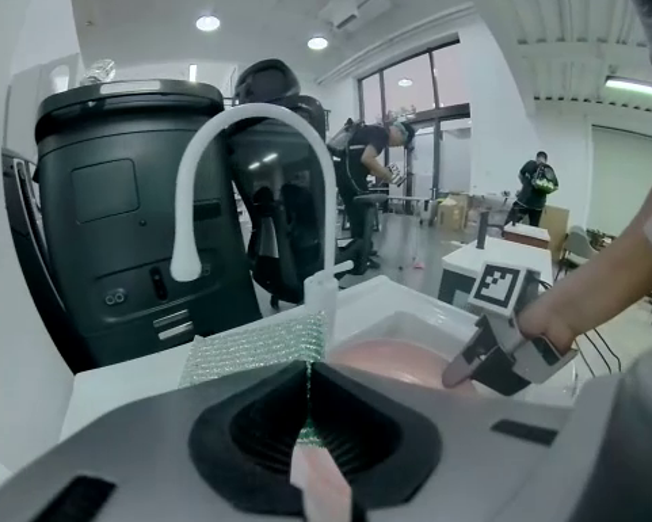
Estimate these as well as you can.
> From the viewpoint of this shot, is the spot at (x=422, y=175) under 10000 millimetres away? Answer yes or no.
Yes.
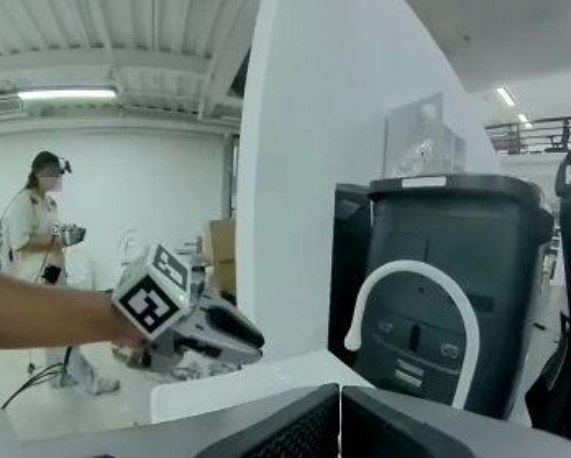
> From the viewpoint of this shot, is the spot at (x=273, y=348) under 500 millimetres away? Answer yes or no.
No.
